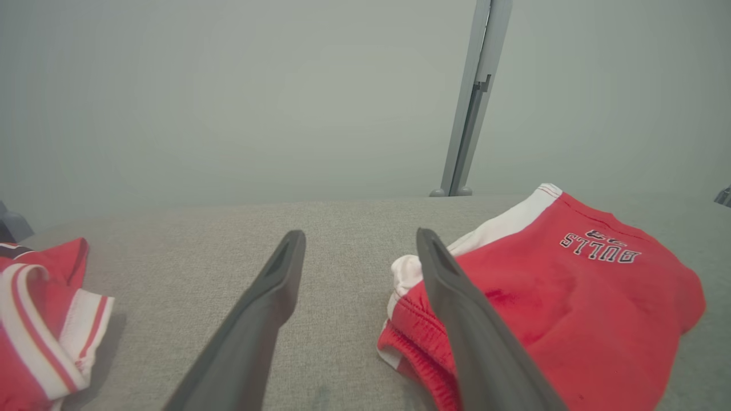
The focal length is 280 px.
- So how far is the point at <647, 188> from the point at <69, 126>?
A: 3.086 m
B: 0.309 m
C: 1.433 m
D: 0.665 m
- C
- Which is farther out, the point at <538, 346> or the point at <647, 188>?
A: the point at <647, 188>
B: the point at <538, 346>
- A
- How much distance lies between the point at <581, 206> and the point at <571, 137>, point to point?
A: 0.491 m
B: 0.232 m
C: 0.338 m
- A
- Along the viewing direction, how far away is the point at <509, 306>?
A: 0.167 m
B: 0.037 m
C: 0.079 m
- A
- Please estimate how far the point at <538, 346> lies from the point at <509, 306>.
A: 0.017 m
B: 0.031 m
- B
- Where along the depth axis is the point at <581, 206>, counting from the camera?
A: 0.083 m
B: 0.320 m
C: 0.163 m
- B
